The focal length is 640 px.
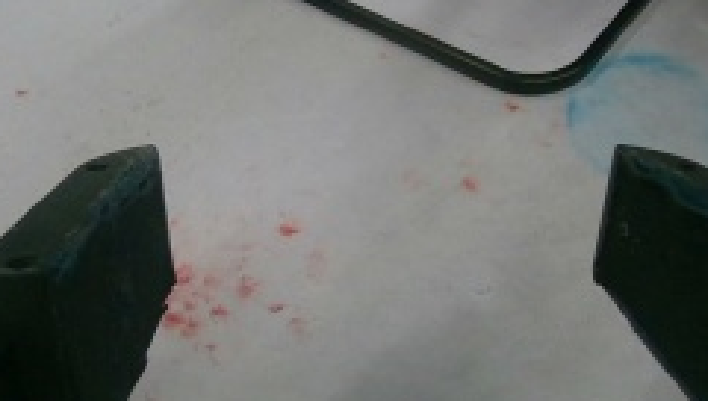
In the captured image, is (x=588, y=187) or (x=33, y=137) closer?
(x=588, y=187)

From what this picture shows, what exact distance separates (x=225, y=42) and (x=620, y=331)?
139 mm

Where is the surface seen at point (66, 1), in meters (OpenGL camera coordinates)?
(-0.098, 0.068, -0.220)

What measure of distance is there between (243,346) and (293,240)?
0.093 feet

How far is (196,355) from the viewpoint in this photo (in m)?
0.14

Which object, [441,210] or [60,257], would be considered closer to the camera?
[60,257]

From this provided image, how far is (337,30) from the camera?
0.20 m

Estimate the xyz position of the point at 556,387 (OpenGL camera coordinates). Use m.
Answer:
(0.040, -0.037, -0.125)

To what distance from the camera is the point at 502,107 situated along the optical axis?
6.76 inches

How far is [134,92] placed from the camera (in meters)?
0.19

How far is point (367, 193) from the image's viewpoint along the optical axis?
0.521 feet

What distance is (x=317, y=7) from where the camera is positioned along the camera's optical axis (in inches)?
8.05

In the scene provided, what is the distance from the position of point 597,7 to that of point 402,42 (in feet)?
0.19

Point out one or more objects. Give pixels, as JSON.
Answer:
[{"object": "smudged blue ring", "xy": [671, 113]}]

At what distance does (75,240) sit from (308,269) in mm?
74

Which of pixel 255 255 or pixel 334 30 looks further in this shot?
pixel 334 30

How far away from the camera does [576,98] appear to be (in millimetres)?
171

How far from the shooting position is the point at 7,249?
7.7 cm
